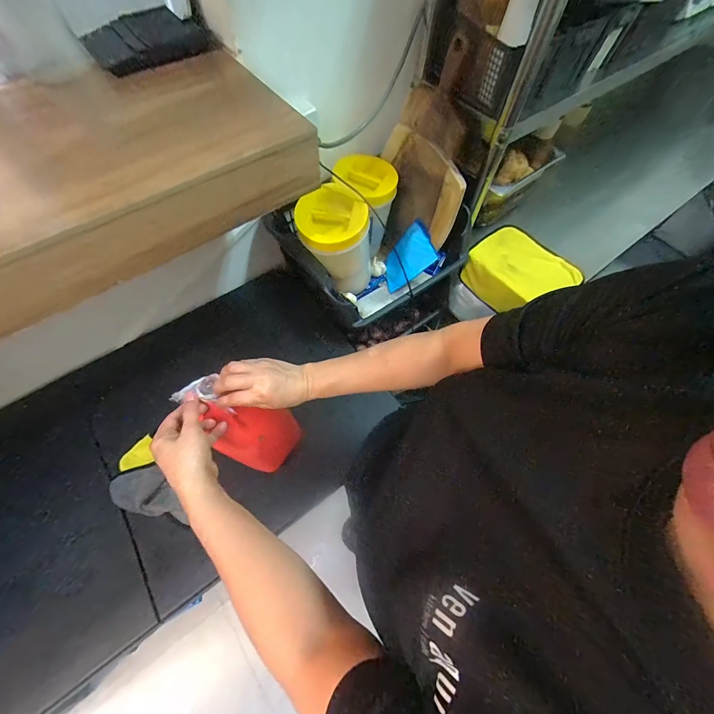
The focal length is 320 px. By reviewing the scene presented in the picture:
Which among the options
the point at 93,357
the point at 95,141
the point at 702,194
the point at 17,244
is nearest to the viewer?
the point at 17,244

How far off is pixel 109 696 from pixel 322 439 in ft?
4.04

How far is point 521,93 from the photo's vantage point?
633 mm

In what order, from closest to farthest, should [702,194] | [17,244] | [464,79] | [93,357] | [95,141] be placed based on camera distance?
[17,244] → [95,141] → [464,79] → [93,357] → [702,194]

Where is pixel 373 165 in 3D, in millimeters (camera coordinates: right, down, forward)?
(41, -467, 785)

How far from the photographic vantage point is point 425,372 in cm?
43.4

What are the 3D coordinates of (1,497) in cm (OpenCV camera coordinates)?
(-73.4, 29.0, 66.4)

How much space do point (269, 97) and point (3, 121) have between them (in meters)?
0.39

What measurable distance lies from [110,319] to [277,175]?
72.5cm

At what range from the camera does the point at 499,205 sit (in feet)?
2.87

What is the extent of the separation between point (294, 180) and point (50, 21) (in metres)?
0.48

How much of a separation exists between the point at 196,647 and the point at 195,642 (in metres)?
0.02

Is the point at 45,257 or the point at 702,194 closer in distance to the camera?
the point at 45,257

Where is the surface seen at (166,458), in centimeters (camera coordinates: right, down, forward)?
(-22.2, 11.8, 37.5)

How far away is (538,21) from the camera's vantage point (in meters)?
0.52

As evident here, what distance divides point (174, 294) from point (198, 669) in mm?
1282

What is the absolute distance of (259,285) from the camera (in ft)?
2.91

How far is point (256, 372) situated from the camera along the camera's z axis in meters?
0.44

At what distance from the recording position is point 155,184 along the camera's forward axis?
400mm

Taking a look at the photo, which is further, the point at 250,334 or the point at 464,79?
the point at 250,334

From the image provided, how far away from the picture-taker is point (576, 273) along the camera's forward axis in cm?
85.0

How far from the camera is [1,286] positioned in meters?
0.38

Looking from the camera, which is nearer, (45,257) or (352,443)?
(45,257)
